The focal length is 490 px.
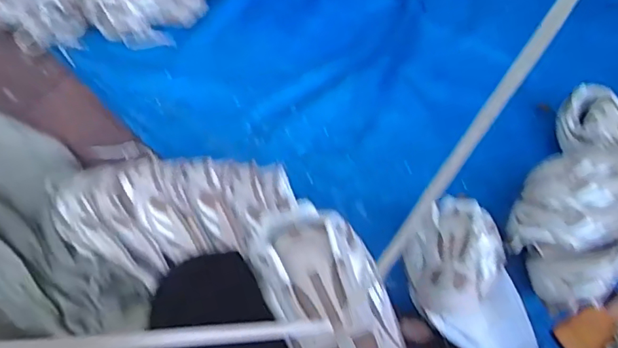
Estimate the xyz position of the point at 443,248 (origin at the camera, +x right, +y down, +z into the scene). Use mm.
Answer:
(229, 125, 818)

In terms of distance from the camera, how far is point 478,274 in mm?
785

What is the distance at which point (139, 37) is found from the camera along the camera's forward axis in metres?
1.173

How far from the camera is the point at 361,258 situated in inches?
22.09

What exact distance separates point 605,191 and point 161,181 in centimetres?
75.6

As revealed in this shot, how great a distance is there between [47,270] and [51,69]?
0.488 m

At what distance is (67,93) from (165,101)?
0.203 meters

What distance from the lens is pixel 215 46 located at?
1187mm

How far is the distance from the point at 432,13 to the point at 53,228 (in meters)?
0.977

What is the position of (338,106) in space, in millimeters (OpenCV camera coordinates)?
(68, -152, 1098)

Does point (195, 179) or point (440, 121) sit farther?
point (440, 121)

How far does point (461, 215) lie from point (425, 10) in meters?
0.640

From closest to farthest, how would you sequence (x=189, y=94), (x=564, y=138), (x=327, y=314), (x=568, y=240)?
(x=327, y=314) → (x=568, y=240) → (x=564, y=138) → (x=189, y=94)

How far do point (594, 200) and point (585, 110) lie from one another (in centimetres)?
25.2

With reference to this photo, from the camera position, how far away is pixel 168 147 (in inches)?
41.18

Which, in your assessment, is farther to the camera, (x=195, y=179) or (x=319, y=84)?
(x=319, y=84)

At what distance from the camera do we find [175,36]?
120.2cm

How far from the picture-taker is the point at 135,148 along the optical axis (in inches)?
41.20

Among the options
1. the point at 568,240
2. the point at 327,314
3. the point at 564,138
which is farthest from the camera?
the point at 564,138

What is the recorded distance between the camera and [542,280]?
824mm

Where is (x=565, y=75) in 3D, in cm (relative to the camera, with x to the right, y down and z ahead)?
(68.3, -26.1, 123.8)

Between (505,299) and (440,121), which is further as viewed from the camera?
(440,121)

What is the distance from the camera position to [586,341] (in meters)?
0.834
